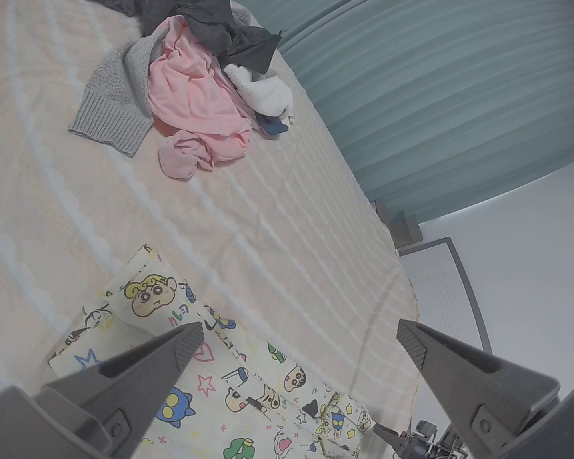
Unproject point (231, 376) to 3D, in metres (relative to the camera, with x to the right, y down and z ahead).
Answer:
(-0.063, 0.162, 0.197)

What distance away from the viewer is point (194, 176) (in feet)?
0.950

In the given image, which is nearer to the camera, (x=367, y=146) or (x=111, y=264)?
(x=111, y=264)

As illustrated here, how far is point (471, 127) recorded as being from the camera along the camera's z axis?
101.9cm

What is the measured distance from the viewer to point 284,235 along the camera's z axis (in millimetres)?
423

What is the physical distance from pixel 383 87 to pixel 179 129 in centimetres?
136.2

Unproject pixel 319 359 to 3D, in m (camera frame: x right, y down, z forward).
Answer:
(0.063, 0.263, 0.375)

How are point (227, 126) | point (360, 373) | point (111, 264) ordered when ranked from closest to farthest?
point (111, 264) < point (227, 126) < point (360, 373)

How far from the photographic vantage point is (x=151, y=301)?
0.166 metres

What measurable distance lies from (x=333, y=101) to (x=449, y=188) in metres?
1.161

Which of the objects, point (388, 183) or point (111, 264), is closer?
point (111, 264)

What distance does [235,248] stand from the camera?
1.009 feet

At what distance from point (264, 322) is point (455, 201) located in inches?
73.95

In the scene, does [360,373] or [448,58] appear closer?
[360,373]

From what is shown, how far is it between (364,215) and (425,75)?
1013mm

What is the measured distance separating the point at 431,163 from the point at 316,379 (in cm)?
159.3

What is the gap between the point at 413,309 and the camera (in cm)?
91.0

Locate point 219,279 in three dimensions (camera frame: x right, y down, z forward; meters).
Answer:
(-0.091, 0.067, 0.269)

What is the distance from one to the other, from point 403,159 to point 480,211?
80.4 cm

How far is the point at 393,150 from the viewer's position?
132.4cm

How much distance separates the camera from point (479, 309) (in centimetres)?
82.3

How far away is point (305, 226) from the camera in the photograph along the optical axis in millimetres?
505

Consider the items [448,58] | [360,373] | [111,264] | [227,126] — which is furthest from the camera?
[448,58]
